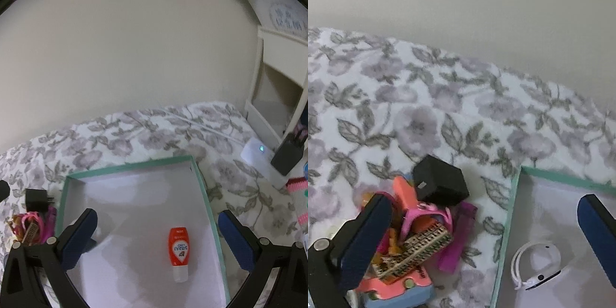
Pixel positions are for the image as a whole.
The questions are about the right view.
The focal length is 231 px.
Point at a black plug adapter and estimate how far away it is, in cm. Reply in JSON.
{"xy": [441, 180], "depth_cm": 21.5}
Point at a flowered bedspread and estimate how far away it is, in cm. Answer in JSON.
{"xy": [316, 106], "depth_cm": 28.6}
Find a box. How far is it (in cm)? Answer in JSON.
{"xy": [592, 187], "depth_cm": 27.2}
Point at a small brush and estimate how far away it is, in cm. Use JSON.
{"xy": [422, 248], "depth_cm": 17.9}
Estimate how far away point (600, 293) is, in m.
0.202
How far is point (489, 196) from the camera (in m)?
0.265
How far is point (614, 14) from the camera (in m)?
0.318
